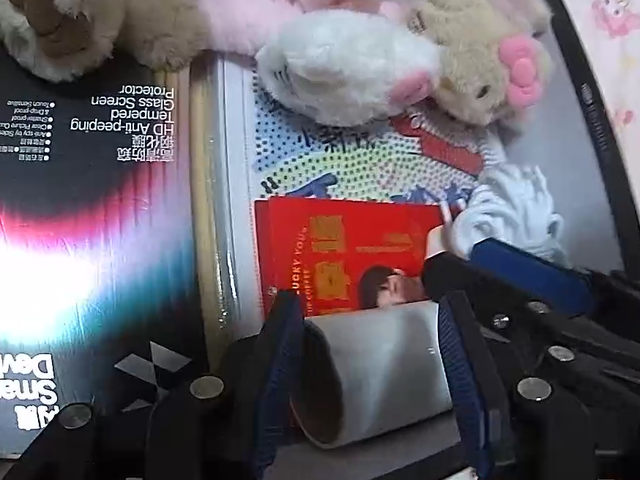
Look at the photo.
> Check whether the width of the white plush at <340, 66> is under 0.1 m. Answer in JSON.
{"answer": true}
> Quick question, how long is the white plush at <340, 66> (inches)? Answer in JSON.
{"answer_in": 2.8}
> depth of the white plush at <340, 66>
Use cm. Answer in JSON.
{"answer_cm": 15.1}
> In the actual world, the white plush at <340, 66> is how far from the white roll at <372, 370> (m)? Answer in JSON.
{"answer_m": 0.100}
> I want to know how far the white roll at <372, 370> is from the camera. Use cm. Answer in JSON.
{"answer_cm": 12.6}
